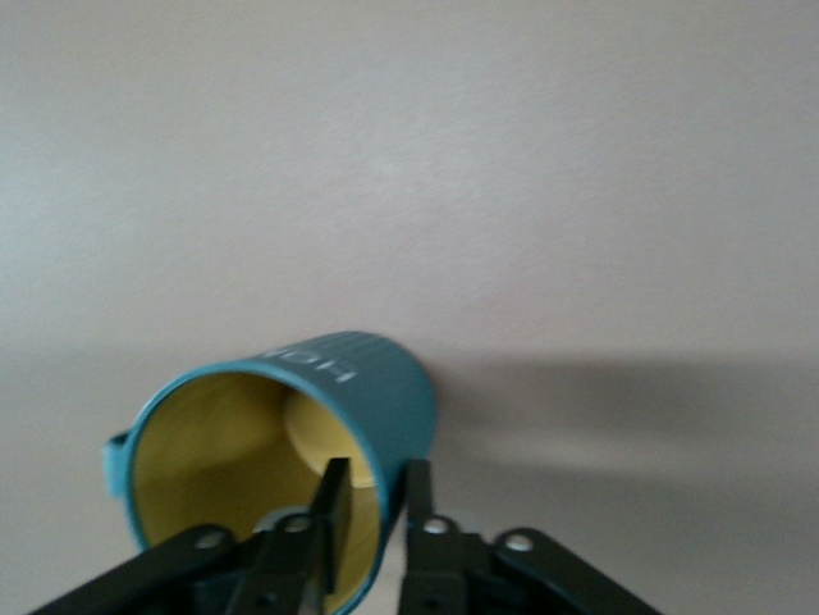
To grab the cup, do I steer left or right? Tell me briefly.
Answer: It's left for the cup.
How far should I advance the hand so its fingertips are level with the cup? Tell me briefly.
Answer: Approx. 3.5 cm.
